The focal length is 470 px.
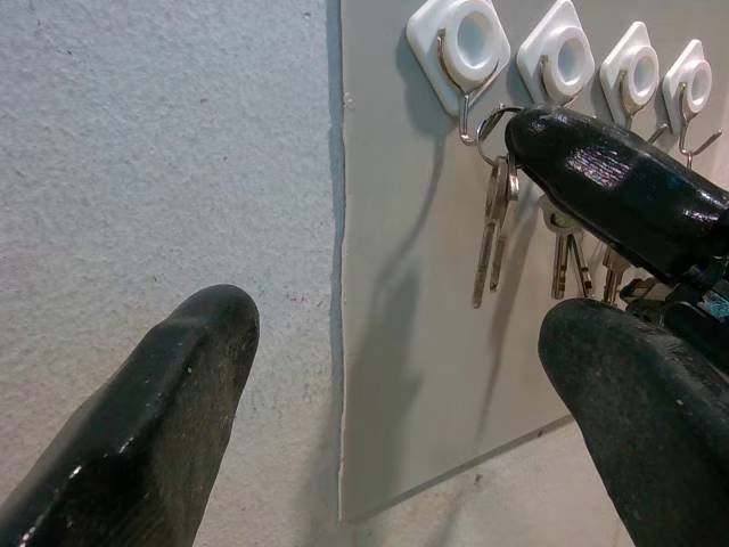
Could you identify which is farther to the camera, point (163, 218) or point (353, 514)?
point (353, 514)

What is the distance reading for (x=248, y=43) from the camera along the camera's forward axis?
13.6 centimetres

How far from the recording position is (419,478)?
225 millimetres

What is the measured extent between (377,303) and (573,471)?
0.221 m

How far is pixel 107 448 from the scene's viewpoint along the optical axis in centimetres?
5.4

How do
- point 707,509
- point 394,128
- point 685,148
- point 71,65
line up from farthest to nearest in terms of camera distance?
point 685,148
point 394,128
point 71,65
point 707,509

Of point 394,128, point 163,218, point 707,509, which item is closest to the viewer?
point 707,509

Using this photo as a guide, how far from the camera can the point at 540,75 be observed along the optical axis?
19.8 centimetres

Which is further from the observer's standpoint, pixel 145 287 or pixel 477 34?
pixel 477 34

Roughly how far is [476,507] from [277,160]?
0.721 feet

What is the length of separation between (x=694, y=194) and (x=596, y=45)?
0.116 m

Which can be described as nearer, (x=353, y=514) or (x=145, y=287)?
(x=145, y=287)

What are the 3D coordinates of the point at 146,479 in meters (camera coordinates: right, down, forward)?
(-0.027, 0.025, 0.057)

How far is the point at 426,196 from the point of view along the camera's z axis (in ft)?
0.599

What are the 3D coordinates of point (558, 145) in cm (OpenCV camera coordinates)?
(6.0, -4.0, 14.6)

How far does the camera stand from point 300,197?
0.513ft

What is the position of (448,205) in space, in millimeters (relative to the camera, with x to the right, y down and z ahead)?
(32, -27, 190)

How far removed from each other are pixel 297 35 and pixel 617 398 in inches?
5.18

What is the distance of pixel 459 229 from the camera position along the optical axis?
19.6 cm

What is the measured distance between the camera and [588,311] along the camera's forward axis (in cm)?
8.8

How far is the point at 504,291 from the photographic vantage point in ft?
0.730

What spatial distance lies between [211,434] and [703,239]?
13.7 cm

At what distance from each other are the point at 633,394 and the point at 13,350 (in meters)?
0.145
